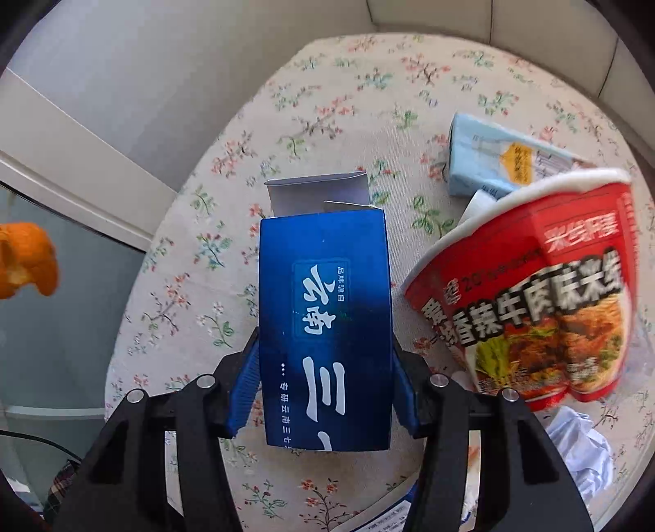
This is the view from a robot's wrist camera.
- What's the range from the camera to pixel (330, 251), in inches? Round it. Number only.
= 4
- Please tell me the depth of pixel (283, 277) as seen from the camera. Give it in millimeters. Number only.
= 103
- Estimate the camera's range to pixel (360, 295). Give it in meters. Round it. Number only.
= 0.09
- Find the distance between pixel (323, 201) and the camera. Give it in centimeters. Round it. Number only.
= 12
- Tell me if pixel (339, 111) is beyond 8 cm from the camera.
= Yes
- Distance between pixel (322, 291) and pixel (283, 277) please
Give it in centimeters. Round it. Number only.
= 2
